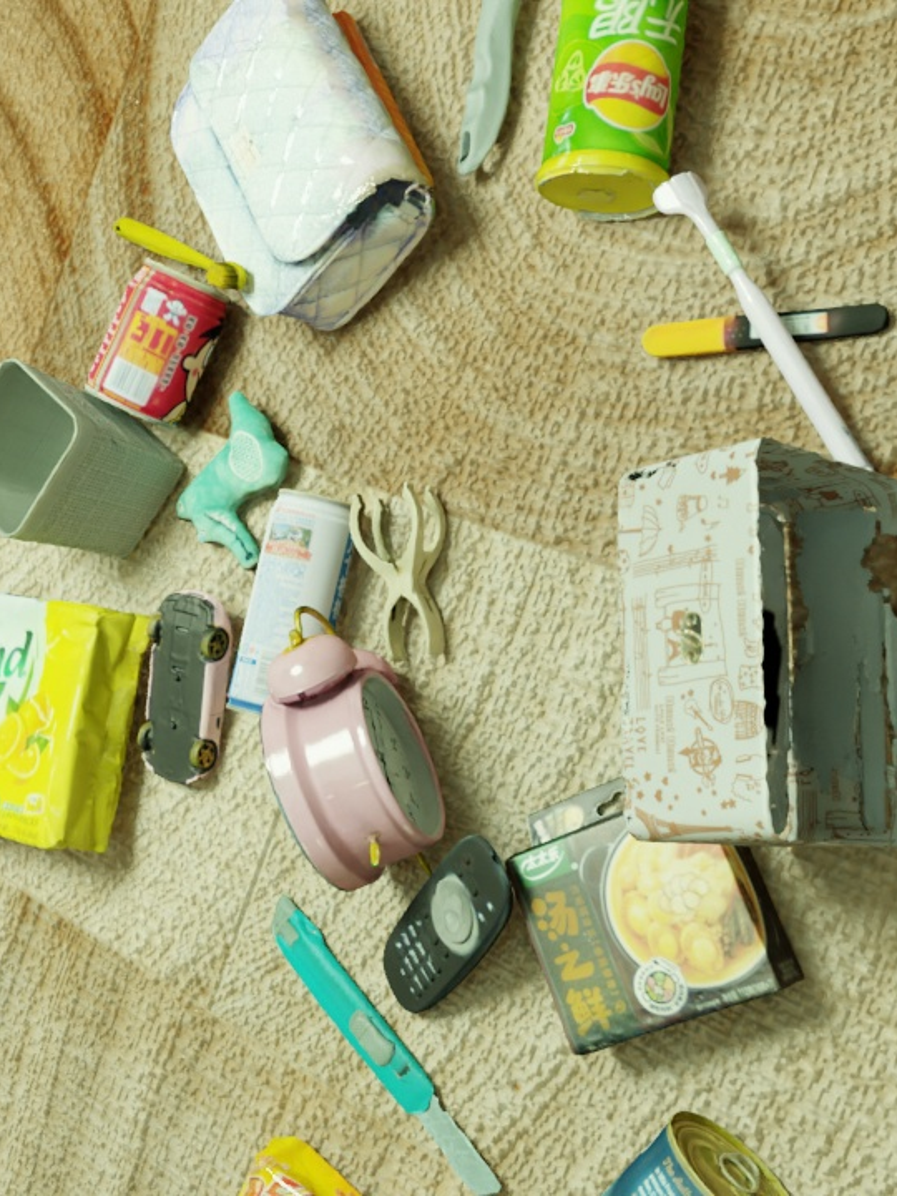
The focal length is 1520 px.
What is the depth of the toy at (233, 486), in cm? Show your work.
Edge pixels: (262, 412), (200, 540)
Physical size ~ 8.9 cm
Size in pixels = sqrt((262 - 200)**2 + (540 - 412)**2) = 142 px
Distance from the camera = focal length * physical size / size in pixels = 1520 * 8.9 / 142 = 95.3 cm
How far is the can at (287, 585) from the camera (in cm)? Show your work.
Edge pixels: (308, 493), (257, 712)
Physical size ~ 13.3 cm
Size in pixels = sqrt((308 - 257)**2 + (712 - 493)**2) = 225 px
Distance from the camera = focal length * physical size / size in pixels = 1520 * 13.3 / 225 = 89.8 cm
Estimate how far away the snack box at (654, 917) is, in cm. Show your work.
Edge pixels: (608, 781), (695, 1017)
Physical size ~ 12.6 cm
Size in pixels = sqrt((695 - 608)**2 + (1017 - 781)**2) = 252 px
Distance from the camera = focal length * physical size / size in pixels = 1520 * 12.6 / 252 = 76.0 cm
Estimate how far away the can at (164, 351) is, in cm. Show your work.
Edge pixels: (187, 279), (127, 412)
Physical size ~ 9.4 cm
Size in pixels = sqrt((187 - 127)**2 + (412 - 279)**2) = 146 px
Distance from the camera = focal length * physical size / size in pixels = 1520 * 9.4 / 146 = 97.9 cm
